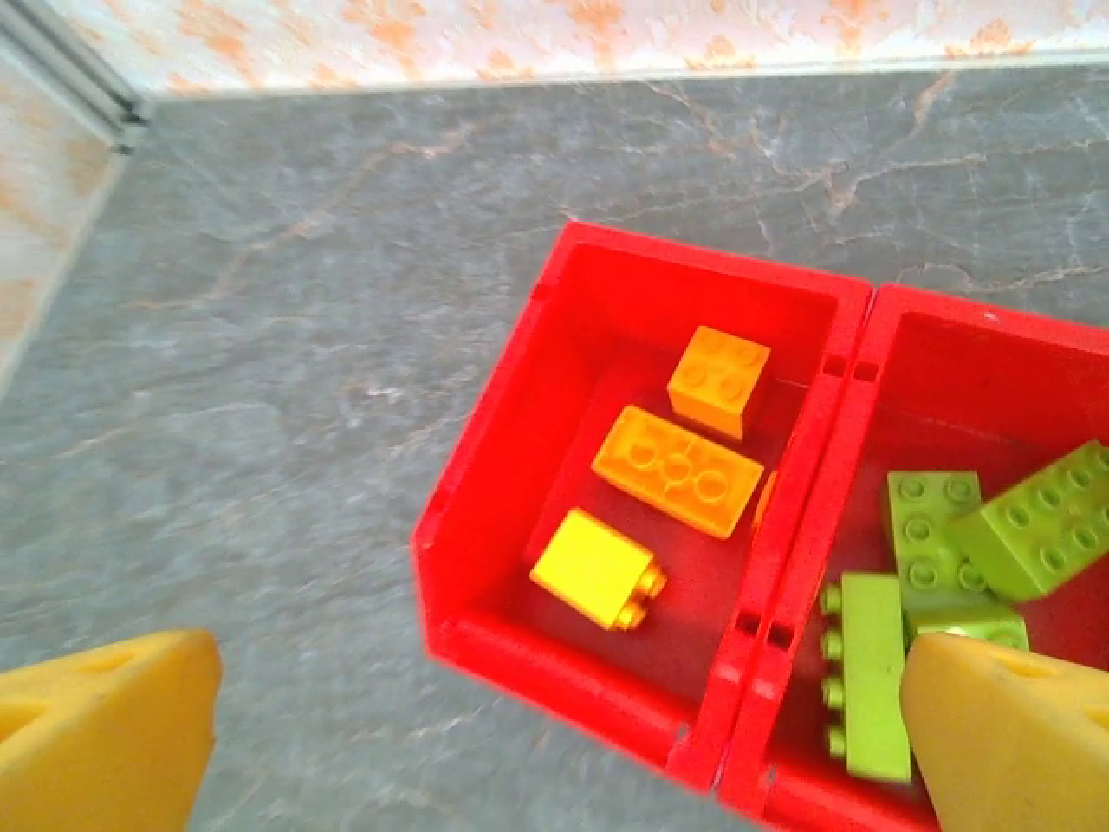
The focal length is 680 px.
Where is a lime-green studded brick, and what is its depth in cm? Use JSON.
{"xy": [869, 642], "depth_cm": 22.8}
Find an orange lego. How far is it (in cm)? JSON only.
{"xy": [667, 467], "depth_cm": 28.1}
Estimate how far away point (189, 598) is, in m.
0.348
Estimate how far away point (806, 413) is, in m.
0.220
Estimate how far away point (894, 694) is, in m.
0.221
